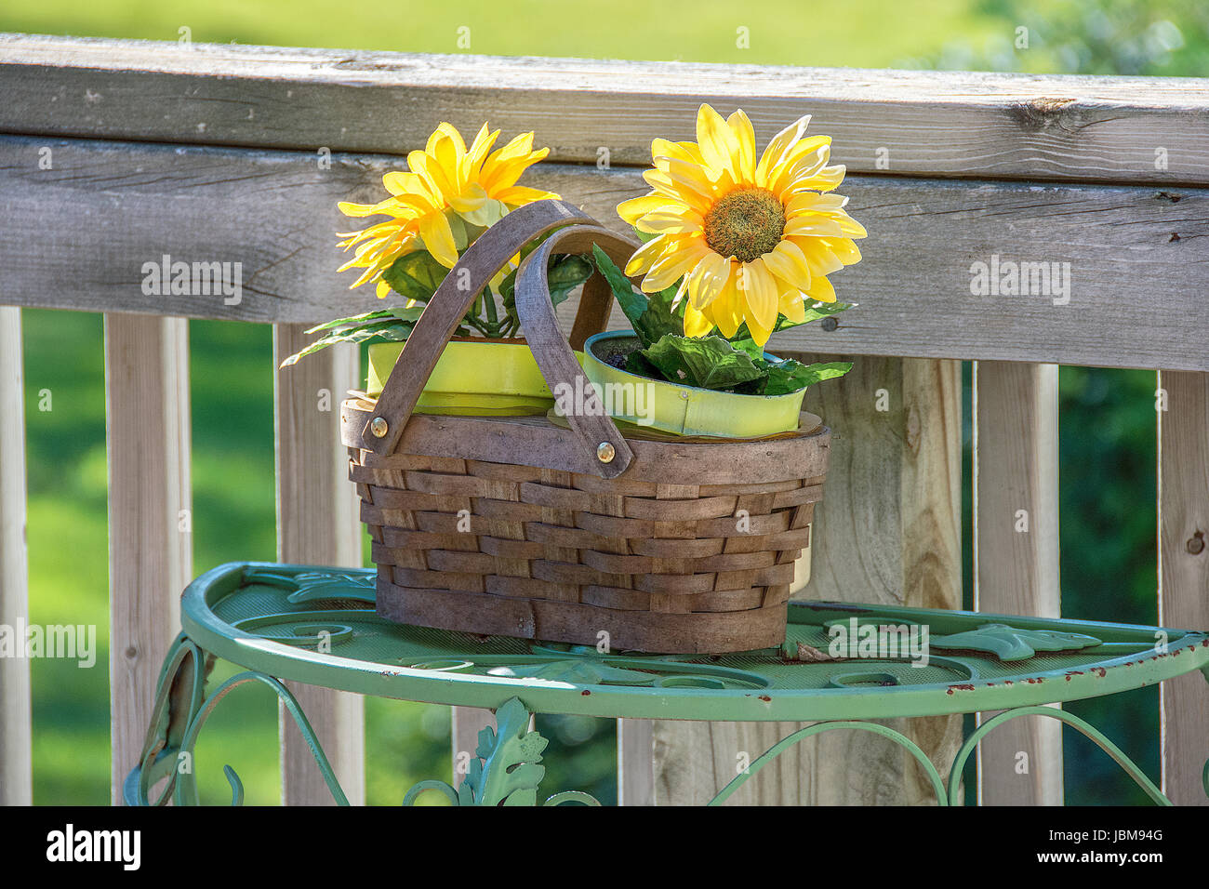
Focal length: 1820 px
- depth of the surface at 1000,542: 107.8 centimetres
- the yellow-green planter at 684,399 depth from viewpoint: 81.5 centimetres
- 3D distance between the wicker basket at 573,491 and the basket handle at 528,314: 8.3 centimetres
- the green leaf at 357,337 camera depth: 87.7 centimetres
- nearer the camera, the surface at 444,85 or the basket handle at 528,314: the basket handle at 528,314
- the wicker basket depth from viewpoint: 82.6 centimetres
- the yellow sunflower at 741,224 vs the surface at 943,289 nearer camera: the yellow sunflower at 741,224
